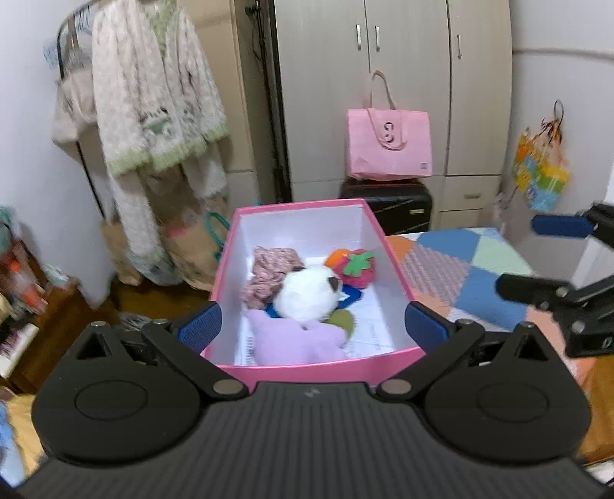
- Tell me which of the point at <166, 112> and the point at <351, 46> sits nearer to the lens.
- Checking the point at <166, 112> against the point at <351, 46>, the one with less depth is the point at <166, 112>.
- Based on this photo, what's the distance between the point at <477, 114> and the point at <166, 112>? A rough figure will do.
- The distance of the point at <477, 114> from the point at <166, 112> is about 48 inches.
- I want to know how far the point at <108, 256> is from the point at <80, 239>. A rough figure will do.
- In the real scene, the point at <108, 256> and the point at <80, 239> are separated by 8 inches, point to point.
